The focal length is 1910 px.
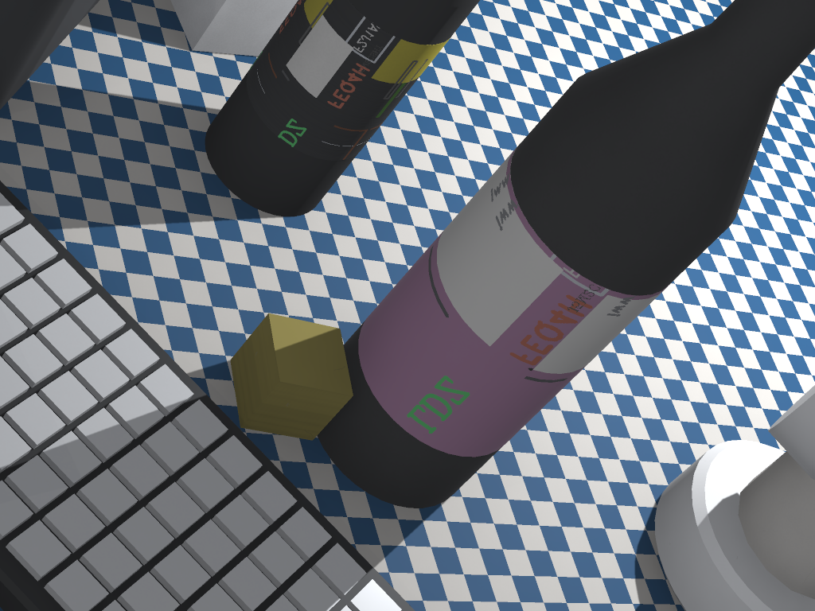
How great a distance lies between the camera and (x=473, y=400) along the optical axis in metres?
0.730

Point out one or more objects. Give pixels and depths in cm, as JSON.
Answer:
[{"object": "block", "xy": [290, 377], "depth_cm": 74.2}]

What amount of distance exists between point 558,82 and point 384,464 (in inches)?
13.43

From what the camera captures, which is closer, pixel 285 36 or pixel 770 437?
pixel 285 36

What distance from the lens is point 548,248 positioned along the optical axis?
0.679 metres

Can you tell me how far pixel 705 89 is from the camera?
2.111 feet

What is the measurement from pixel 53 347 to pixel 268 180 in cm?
15.6

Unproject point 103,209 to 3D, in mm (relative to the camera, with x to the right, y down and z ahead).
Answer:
(-126, -40, 790)

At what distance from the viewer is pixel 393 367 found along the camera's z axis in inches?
29.15

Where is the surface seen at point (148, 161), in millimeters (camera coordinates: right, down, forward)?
(-111, -62, 822)

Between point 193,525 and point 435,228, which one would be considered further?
point 435,228

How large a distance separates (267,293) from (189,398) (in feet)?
0.304

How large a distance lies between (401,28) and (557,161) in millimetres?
127

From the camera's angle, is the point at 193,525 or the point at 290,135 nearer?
the point at 193,525

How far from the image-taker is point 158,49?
871 mm

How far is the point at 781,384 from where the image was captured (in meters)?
0.976

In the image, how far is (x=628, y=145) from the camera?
2.143ft

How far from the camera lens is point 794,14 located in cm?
62.2
